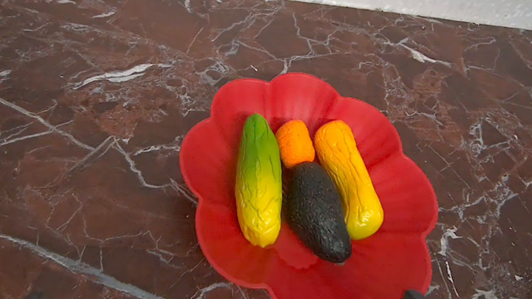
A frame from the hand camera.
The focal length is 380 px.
To place the dark avocado at (x=312, y=202) at the red scalloped fruit bowl at (x=327, y=294), would a person move it down or up in the picture?
A) up
B) down
B) down

In this gripper camera view, is the dark avocado at (x=312, y=202) too wide to fit between fingers that open to 0.1 m?
A) Yes
B) No
B) No

